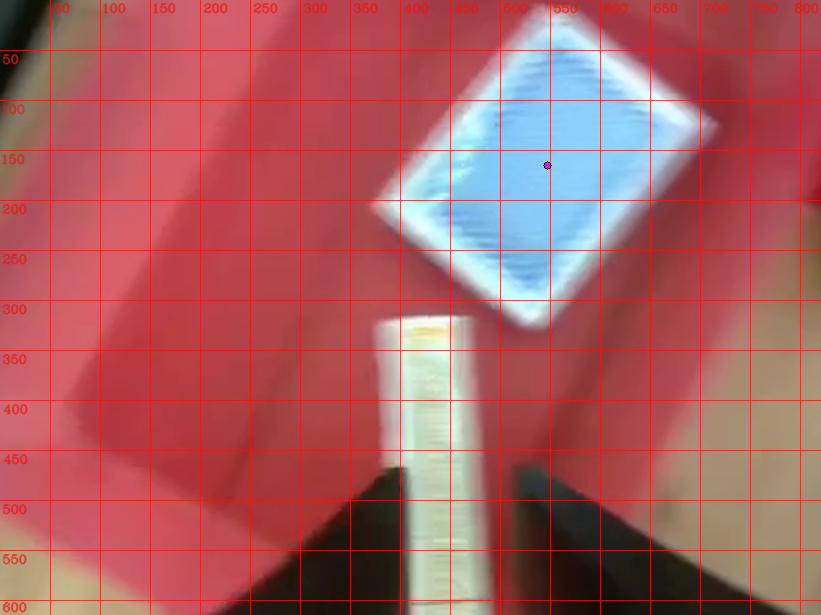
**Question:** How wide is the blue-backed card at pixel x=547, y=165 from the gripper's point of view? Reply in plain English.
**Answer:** Looks like 94mm.

